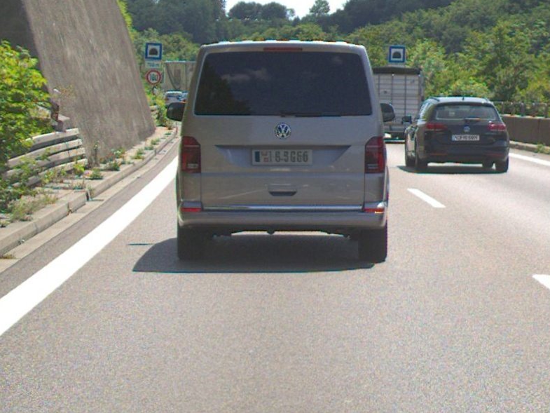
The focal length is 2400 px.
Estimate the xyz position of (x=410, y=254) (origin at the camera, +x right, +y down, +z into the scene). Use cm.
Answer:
(125, 44, 2224)

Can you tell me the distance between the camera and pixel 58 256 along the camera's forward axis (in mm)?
21753

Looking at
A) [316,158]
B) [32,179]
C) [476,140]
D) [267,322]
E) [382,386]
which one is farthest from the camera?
[476,140]

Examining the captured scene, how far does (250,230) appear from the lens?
1988cm

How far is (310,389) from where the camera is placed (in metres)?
12.4

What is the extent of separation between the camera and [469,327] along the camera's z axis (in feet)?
51.6

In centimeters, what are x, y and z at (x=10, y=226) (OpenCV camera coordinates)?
(-266, 20, 2436)

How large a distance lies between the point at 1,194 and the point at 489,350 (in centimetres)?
1301

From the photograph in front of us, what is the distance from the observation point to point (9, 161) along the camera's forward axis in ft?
84.6

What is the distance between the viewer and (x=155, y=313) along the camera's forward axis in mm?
16499

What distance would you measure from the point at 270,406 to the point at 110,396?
34.1 inches

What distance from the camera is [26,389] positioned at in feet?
40.4

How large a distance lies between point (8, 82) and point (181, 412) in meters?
14.8

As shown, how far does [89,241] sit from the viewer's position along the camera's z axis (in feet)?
78.5

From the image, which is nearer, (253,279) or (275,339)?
(275,339)

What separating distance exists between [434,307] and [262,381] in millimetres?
4434

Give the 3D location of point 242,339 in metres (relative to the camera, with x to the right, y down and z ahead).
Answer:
(-0.20, 0.81, 14.91)

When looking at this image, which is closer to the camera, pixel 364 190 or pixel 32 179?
pixel 364 190

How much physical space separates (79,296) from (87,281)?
199cm

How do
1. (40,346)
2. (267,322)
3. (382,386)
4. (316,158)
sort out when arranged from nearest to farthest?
(382,386) < (40,346) < (267,322) < (316,158)

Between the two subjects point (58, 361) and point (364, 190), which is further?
point (364, 190)

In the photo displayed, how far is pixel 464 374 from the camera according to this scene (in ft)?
42.6

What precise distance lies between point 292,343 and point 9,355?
1.81 meters
